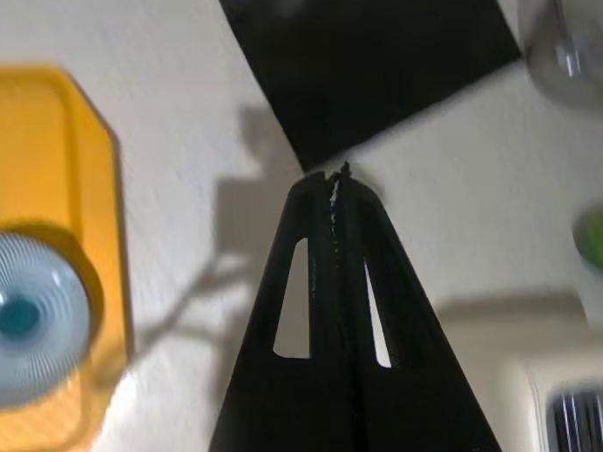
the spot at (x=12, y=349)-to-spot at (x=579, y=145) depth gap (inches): 5.7
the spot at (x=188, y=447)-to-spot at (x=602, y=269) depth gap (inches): 4.0
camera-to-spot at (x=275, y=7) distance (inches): 18.9
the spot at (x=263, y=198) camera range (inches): 17.7
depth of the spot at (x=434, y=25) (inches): 20.2
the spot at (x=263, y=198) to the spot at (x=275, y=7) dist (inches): 6.6
